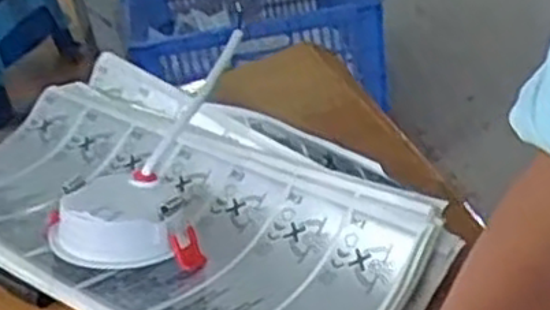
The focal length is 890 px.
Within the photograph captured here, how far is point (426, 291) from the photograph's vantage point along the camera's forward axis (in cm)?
42.8

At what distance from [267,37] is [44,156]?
107.3 cm

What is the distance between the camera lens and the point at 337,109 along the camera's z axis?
60.6 cm

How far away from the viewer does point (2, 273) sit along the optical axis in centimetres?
50.3

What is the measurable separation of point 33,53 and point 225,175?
2165 mm

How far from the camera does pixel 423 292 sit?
42.7cm

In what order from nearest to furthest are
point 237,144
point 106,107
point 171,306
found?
point 171,306
point 237,144
point 106,107

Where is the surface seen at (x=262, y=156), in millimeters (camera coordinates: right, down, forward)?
(-7, 1, 513)

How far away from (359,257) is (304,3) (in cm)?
197.0

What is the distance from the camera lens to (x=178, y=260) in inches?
18.01

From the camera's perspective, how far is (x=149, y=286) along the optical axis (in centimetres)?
44.7

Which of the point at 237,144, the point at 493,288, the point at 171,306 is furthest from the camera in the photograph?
the point at 237,144

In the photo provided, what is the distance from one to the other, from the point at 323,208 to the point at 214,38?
4.004 feet

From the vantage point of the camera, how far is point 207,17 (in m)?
2.455

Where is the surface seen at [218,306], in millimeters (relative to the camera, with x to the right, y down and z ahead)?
(-27, 73, 435)

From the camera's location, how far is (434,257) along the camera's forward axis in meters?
0.433

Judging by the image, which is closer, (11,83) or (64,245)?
(64,245)

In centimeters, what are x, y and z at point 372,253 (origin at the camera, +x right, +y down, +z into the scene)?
(4.8, 4.9, 43.8)

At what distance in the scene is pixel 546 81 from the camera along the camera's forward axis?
0.366 meters

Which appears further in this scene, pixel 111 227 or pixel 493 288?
pixel 111 227

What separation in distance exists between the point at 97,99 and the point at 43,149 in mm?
49

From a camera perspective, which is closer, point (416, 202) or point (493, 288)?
point (493, 288)

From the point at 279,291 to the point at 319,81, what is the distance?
0.753 ft
